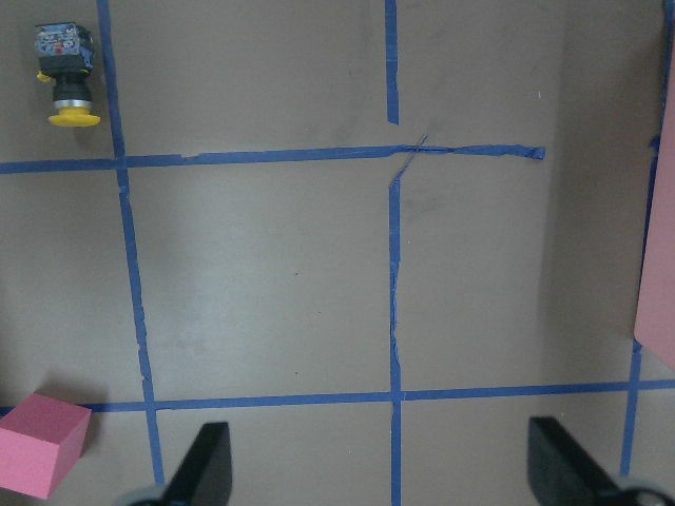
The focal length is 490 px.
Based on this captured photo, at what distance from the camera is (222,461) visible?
136mm

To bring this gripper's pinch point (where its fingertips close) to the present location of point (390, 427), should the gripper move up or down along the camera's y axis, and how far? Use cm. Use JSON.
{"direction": "down", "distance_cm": 11.4}

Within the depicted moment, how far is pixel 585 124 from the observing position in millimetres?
431

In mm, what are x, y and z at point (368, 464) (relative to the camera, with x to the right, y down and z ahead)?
(30, 212, 494)

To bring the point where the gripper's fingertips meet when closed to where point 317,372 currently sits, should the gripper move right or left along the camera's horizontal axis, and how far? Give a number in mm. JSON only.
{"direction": "left", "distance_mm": 32}

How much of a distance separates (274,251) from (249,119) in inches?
4.69

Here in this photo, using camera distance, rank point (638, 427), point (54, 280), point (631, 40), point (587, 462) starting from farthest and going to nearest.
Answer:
point (638, 427), point (54, 280), point (631, 40), point (587, 462)

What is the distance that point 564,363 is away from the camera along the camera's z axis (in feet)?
1.558

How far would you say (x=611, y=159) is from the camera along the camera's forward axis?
17.22 inches

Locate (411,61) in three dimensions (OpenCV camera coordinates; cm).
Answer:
(6.3, -16.6, 42.0)

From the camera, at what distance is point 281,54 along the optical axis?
1.372 ft

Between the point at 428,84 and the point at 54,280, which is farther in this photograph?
the point at 54,280

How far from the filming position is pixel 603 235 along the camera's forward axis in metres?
0.451

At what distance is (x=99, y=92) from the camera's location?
423mm

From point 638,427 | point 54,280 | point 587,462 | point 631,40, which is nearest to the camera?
point 587,462

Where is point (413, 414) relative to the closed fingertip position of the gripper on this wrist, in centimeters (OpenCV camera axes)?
(6.2, 10.1, 32.3)

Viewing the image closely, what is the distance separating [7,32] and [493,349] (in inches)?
20.40

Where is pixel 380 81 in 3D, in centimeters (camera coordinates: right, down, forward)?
(3.6, -15.0, 42.3)

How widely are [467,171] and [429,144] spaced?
42 millimetres

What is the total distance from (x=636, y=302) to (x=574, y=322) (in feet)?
0.201

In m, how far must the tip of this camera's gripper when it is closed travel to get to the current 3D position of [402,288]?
0.304

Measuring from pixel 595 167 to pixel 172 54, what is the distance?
384 millimetres

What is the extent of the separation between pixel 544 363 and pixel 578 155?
0.650 feet

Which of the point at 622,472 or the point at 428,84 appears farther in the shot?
the point at 622,472

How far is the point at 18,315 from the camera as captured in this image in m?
0.462

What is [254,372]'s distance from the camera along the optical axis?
0.474 metres

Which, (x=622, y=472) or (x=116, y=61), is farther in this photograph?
(x=622, y=472)
